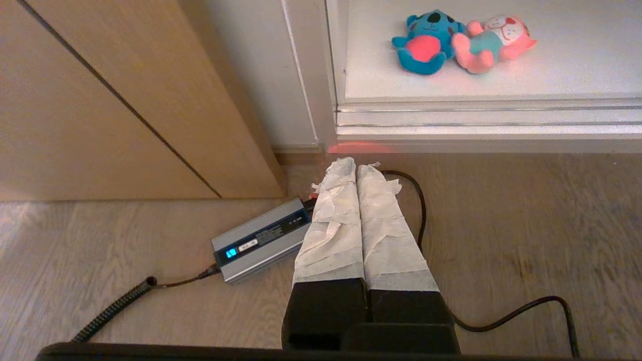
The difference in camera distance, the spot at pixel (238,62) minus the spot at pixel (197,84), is 0.12 m.
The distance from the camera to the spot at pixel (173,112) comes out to 0.49 m.
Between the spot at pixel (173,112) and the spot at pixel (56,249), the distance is 0.62 m.
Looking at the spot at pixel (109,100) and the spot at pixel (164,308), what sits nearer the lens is the spot at pixel (109,100).
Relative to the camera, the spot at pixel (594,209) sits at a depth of 0.72 m.
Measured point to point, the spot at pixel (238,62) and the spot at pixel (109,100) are 0.21 m apart.
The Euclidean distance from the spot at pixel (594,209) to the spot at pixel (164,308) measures 0.99 m.
